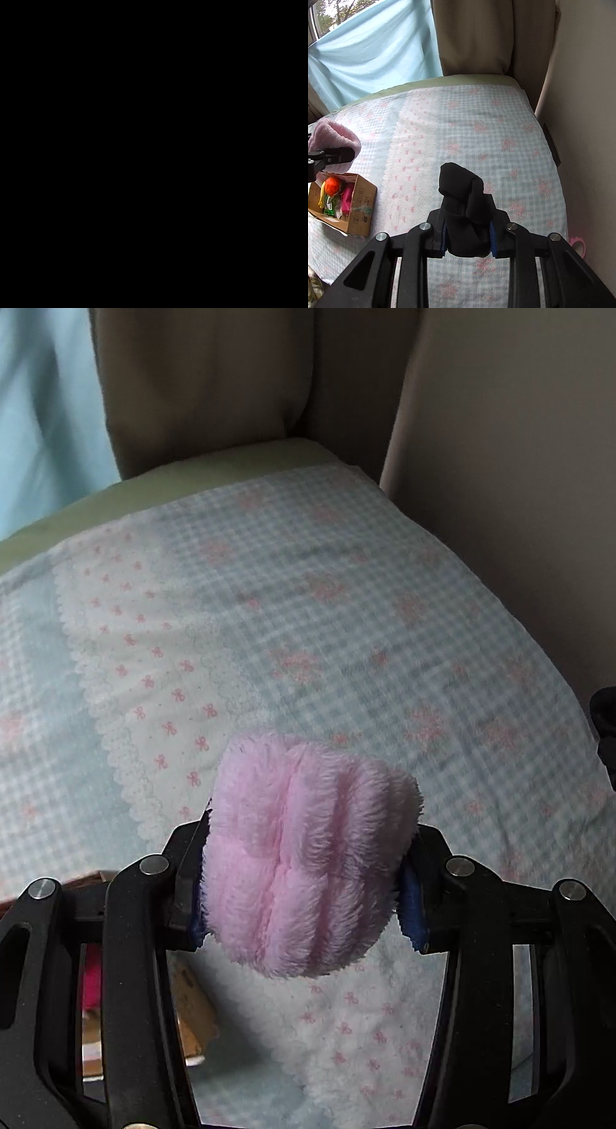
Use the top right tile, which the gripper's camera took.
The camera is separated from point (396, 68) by 82.4 centimeters.
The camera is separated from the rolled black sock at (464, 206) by 9.6 centimeters.
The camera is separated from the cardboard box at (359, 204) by 31.0 centimeters.
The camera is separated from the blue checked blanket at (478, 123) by 48.5 centimeters.
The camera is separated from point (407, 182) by 40.6 centimeters.
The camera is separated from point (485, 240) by 8.6 centimeters.
